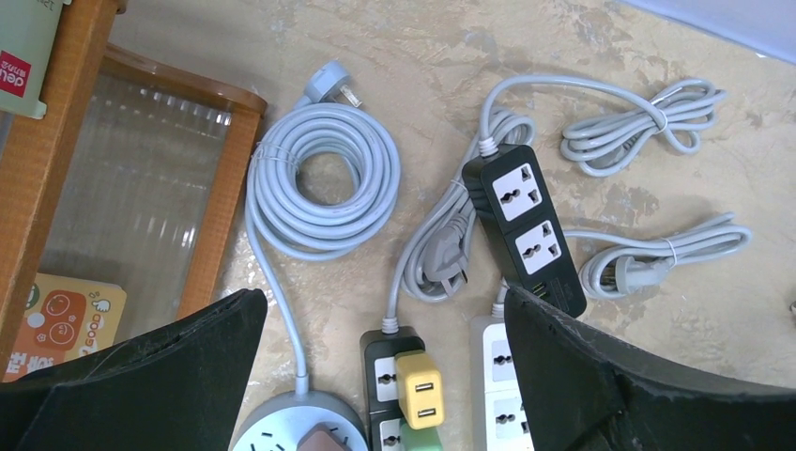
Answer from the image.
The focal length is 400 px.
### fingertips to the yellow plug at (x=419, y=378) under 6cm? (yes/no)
No.

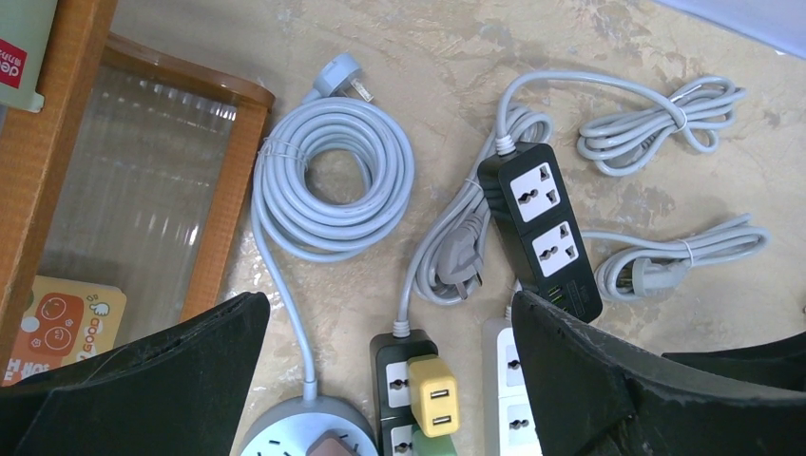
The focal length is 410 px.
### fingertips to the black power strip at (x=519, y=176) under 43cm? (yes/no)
Yes.

